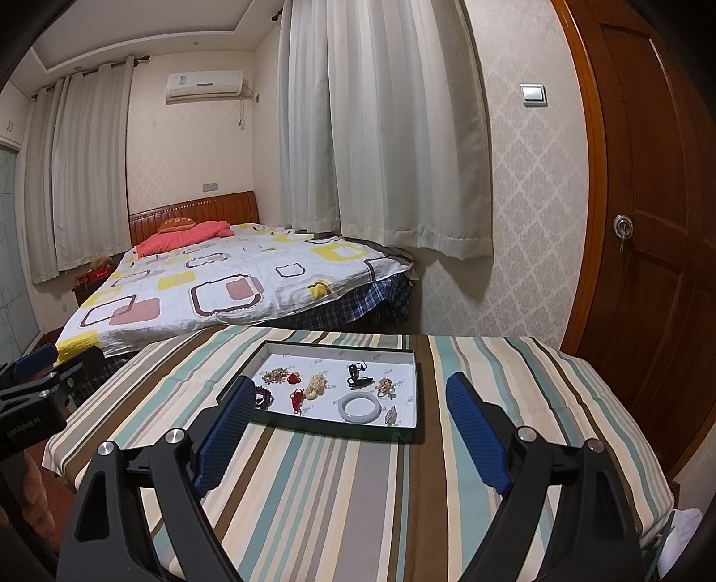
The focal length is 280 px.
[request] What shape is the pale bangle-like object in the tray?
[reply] A round ring
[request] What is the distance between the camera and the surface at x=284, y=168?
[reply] It's about 175.2 centimetres away.
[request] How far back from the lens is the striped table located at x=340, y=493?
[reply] It's 29.5 centimetres away.
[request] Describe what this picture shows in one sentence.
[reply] In a bedroom, black gripper jaws with blue pads are in front of a table with a striped cloth, on which a shallow tray holds small jewelry-like items, with a bed, curtains and a wooden door behind.
